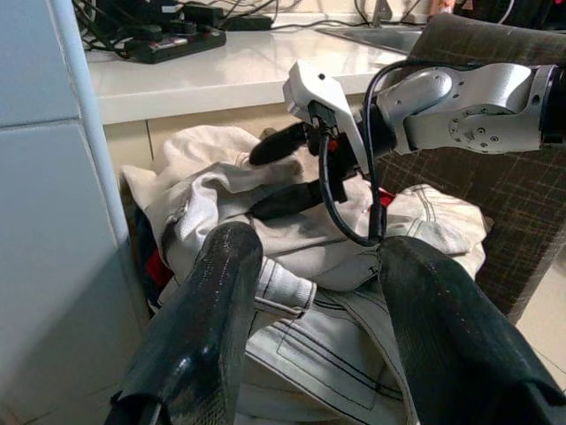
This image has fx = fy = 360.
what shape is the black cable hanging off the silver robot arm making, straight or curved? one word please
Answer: curved
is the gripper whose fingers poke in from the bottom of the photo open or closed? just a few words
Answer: open, fingers spread apart
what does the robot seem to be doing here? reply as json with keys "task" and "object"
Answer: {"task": "picking up or handling laundry", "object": "pale fabric with dark stitching"}
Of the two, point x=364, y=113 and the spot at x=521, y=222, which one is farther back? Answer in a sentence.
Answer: Between point x=364, y=113 and the spot at x=521, y=222, the more distant from the lens is the spot at x=521, y=222.
